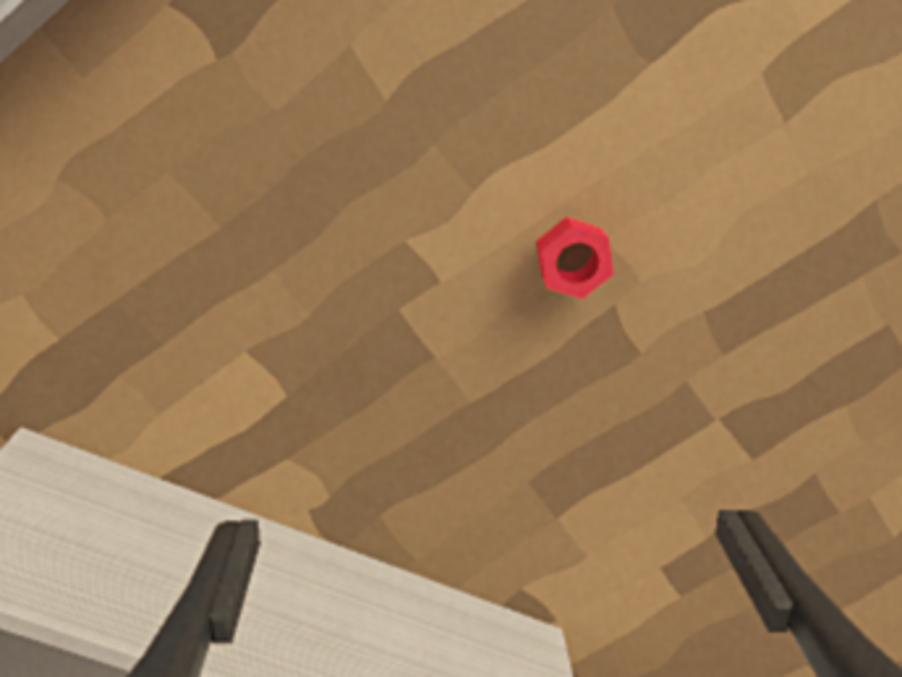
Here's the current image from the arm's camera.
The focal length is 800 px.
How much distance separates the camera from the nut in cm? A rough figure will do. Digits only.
23

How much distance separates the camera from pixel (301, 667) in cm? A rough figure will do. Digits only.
22

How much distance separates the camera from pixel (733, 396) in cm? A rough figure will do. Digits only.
25

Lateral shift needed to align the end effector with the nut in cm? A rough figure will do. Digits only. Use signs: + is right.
4

